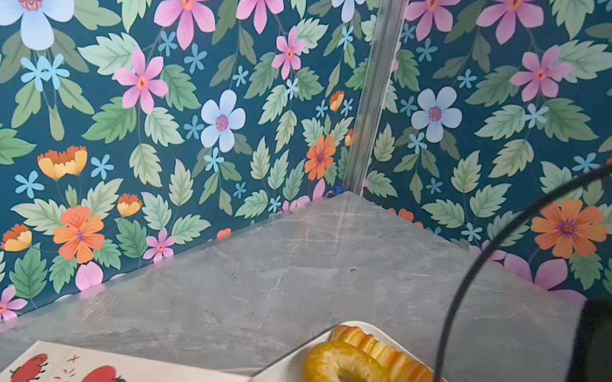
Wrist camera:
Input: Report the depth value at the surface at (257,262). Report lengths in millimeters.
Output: about 612 millimeters
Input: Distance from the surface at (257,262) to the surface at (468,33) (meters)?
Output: about 0.477 meters
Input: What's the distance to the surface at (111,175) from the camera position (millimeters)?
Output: about 500 millimeters
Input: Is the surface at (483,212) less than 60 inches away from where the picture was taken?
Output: yes
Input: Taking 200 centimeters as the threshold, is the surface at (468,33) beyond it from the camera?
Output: no
